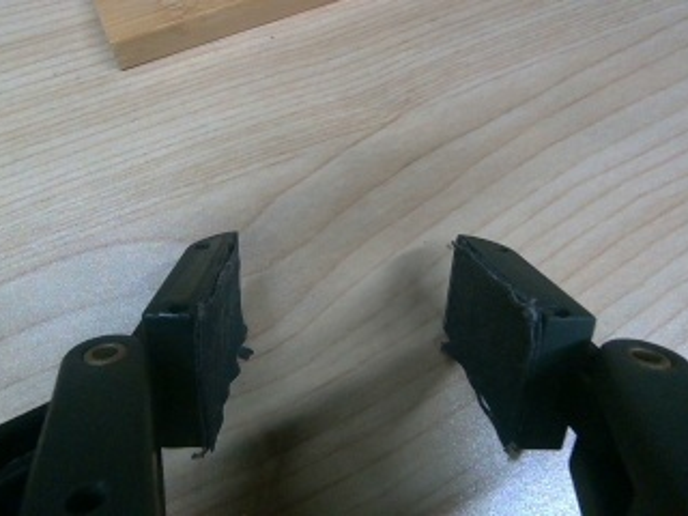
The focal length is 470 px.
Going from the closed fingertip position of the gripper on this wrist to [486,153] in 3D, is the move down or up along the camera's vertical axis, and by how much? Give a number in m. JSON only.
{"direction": "up", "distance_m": 0.036}

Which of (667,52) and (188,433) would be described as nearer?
(188,433)

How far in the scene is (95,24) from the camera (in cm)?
13.6

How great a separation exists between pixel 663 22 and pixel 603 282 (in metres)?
0.095

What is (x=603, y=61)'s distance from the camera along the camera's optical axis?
14.7 centimetres

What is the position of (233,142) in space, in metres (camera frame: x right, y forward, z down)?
(-0.030, 0.125, -0.031)

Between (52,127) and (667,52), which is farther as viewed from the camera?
(667,52)

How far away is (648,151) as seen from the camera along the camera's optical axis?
0.136 meters

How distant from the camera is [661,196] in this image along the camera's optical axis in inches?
5.13

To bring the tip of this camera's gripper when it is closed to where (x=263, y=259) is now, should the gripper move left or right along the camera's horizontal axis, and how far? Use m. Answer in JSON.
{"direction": "left", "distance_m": 0.019}

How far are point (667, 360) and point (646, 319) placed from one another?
53 millimetres

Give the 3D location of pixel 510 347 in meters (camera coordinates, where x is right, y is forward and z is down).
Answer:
(0.026, 0.077, 0.014)

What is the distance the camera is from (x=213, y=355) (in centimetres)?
7.5

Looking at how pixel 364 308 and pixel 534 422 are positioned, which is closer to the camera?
pixel 534 422

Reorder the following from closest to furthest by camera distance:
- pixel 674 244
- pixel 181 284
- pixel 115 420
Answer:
pixel 115 420
pixel 181 284
pixel 674 244

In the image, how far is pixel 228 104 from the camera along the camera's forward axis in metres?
0.130

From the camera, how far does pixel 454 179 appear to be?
12.7 centimetres

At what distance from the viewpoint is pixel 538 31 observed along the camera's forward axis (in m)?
0.150

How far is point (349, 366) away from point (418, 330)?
18 mm

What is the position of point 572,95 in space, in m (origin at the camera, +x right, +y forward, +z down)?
(0.066, 0.141, -0.047)

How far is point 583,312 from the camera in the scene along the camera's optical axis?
0.232 feet

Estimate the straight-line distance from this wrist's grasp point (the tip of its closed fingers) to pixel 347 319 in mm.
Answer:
8

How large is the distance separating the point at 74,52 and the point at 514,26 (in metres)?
0.135

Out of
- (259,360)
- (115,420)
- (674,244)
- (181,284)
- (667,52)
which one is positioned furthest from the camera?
(667,52)

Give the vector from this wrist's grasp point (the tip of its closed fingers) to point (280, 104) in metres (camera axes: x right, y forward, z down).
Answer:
(-0.018, 0.017, -0.051)

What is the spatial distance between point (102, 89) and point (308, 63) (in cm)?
6.0
